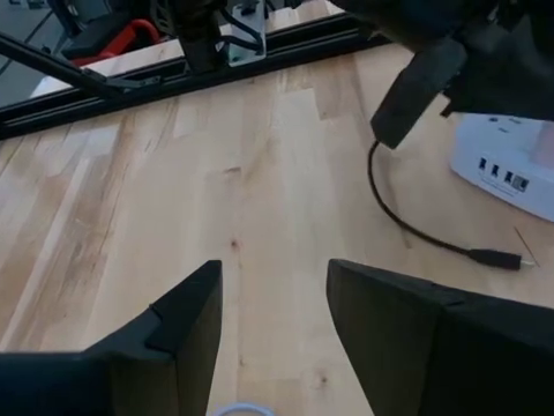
Determine if the white power hub @ (532,161) is positioned left of the end effector. No
How far from the camera would you say the white power hub @ (532,161) is? [millimetres] No need to be exact. 261 mm
